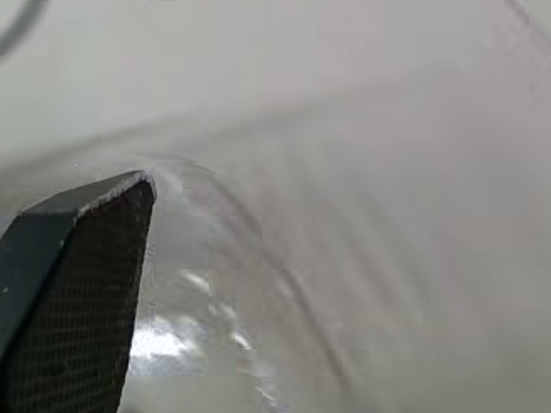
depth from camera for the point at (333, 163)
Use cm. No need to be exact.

34 cm.

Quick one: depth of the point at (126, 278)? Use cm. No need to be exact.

9 cm.

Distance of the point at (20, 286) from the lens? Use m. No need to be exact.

0.07 m.

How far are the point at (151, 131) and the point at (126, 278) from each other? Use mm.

288 mm.

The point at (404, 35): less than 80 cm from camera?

Yep.

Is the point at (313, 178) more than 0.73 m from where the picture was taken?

Nope.

